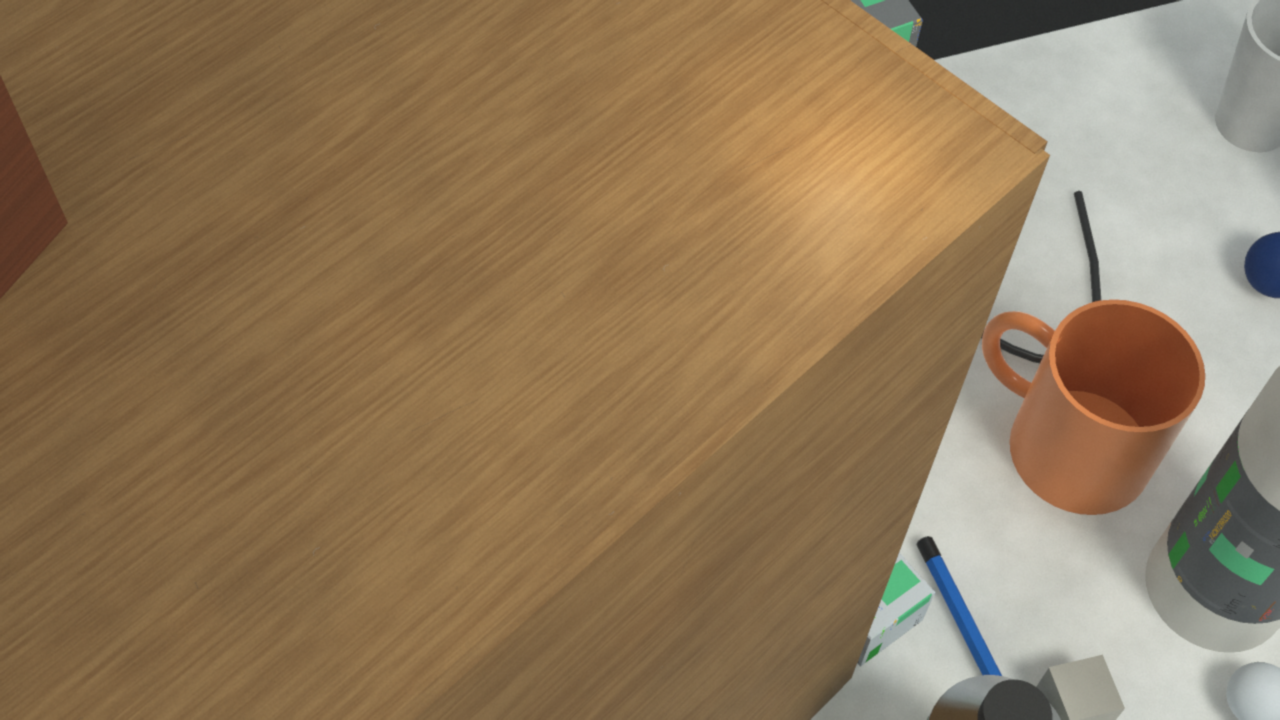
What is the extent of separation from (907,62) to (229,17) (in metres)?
0.210

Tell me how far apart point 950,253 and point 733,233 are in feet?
0.210

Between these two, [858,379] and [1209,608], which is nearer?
[858,379]

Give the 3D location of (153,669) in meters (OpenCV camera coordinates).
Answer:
(-0.118, 0.075, 0.397)

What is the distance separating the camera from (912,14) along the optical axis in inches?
36.24

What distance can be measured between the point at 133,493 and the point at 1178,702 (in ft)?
2.020

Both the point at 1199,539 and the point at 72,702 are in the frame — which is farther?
the point at 1199,539

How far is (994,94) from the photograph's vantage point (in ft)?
3.513

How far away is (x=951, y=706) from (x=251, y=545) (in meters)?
0.423

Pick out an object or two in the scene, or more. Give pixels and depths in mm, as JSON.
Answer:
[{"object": "ball", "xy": [1255, 692], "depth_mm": 827}]

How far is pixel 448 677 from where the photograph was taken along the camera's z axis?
39.8cm

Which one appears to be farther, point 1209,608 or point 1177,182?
point 1177,182

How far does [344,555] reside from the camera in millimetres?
414

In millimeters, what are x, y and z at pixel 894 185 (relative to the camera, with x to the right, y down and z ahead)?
(75, -51, 480)

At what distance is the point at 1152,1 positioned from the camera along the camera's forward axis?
241.8 cm

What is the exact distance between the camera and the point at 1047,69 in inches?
42.65

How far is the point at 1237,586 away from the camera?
2.658ft

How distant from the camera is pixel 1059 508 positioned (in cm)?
91.4
